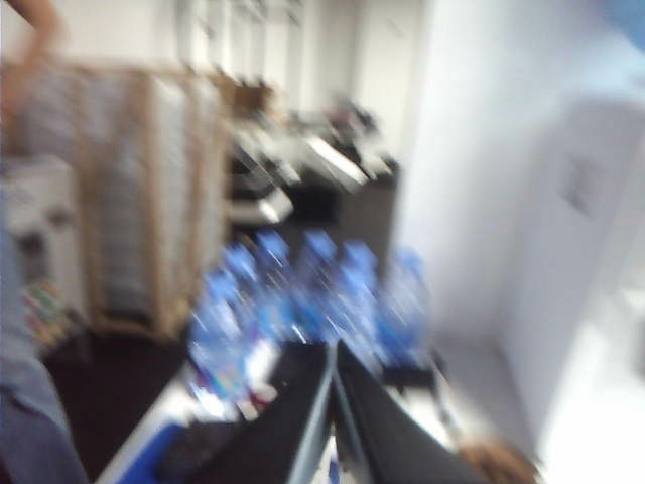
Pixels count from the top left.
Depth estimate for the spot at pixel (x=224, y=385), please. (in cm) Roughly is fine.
56 cm
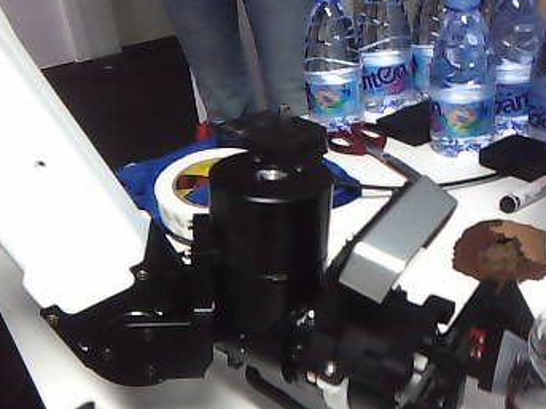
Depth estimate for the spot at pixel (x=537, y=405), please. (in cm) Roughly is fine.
30 cm
